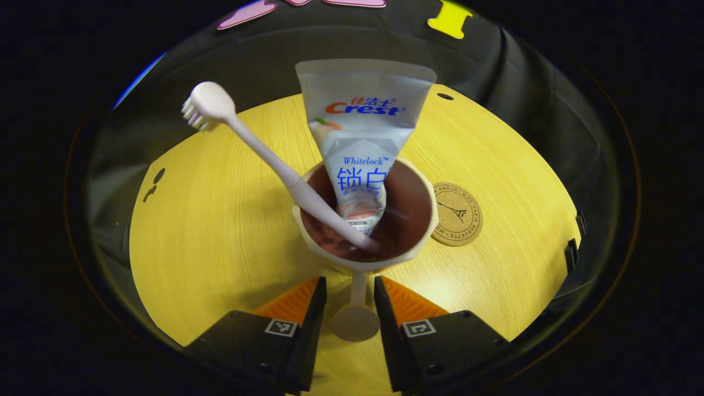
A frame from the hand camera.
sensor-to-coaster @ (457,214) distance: 0.19 metres.
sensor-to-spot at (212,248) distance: 0.17 metres.
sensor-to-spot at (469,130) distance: 0.29 metres.
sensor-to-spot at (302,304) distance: 0.09 metres.
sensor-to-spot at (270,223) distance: 0.19 metres.
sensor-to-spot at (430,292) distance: 0.15 metres.
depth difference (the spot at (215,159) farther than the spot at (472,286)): 0.11 metres.
